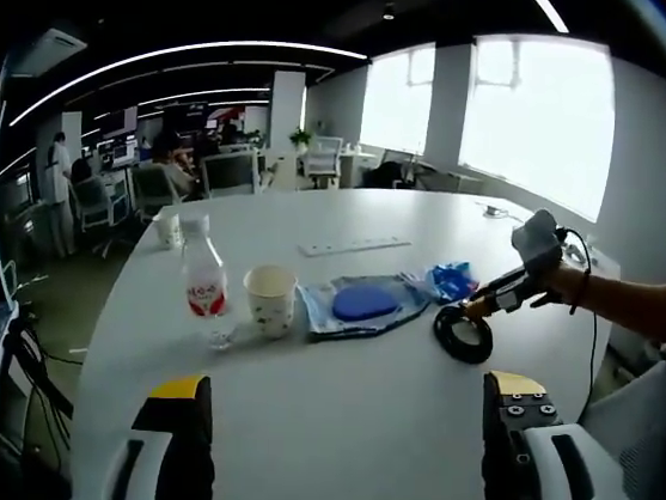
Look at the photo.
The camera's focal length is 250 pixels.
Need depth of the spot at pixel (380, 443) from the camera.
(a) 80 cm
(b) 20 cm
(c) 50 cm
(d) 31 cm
b
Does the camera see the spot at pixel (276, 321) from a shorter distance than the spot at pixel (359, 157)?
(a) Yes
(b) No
a
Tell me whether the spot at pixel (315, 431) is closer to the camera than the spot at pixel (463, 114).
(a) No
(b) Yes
b
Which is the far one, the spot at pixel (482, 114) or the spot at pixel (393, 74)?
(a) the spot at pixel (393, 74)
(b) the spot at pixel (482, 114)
a
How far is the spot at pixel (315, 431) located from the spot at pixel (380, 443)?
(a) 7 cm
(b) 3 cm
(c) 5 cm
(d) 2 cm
a
